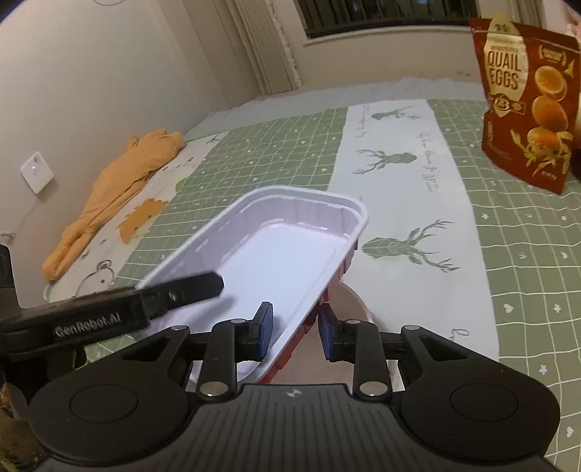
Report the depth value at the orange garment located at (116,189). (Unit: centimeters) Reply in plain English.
In this image, the depth of the orange garment located at (116,189) is roughly 97.1 cm.
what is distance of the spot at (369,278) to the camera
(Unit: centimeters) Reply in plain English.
Measured from the camera, the spot at (369,278) is 40.3 cm away.
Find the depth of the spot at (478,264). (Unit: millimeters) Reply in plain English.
The spot at (478,264) appears at a camera distance of 347 mm.
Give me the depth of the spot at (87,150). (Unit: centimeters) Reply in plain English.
The range from the camera to the spot at (87,150) is 97.0 cm.
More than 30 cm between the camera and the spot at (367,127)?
Yes.
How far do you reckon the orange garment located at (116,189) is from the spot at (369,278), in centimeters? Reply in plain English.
In the real scene, the orange garment located at (116,189) and the spot at (369,278) are separated by 108.6 cm, point to point.
